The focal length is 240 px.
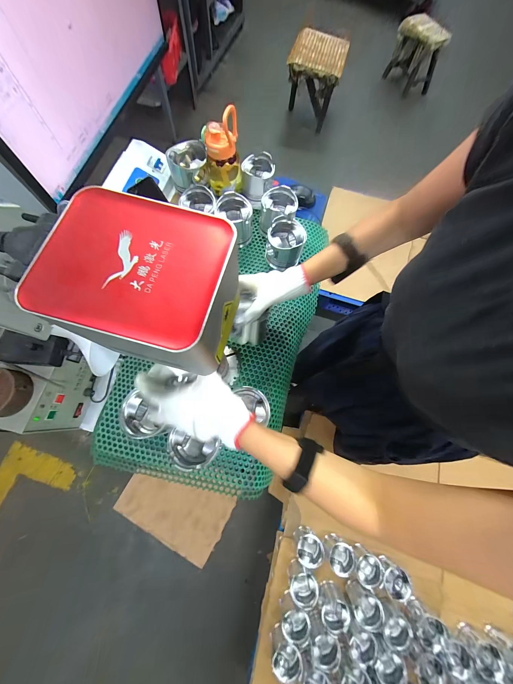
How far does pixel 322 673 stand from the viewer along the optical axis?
2.429 ft

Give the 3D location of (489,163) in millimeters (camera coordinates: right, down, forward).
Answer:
(195, -149, 199)

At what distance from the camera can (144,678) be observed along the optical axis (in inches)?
39.43

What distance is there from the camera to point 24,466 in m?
1.182

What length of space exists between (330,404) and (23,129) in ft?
2.426

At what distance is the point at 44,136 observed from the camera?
336 mm

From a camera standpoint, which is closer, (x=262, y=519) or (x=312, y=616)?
(x=312, y=616)

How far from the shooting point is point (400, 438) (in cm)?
41.9

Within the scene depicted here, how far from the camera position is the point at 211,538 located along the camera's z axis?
3.669ft

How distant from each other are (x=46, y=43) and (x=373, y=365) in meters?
1.161

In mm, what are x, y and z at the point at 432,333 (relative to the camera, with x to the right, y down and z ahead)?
(167, -8, 226)

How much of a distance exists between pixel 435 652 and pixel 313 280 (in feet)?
4.051

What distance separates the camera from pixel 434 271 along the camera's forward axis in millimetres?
232

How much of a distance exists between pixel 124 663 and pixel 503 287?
1.790 metres

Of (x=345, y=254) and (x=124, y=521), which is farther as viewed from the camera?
(x=124, y=521)

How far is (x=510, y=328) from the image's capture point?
0.173m

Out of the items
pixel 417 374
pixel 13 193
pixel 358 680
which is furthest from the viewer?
pixel 358 680

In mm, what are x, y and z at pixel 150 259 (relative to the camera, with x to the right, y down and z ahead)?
(-70, -55, 158)

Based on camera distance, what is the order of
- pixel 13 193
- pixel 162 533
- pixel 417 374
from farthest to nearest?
pixel 162 533, pixel 13 193, pixel 417 374

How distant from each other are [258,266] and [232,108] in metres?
0.349

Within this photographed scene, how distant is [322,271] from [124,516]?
138.4 centimetres

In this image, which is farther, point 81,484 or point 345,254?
point 81,484

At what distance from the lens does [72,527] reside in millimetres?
1059
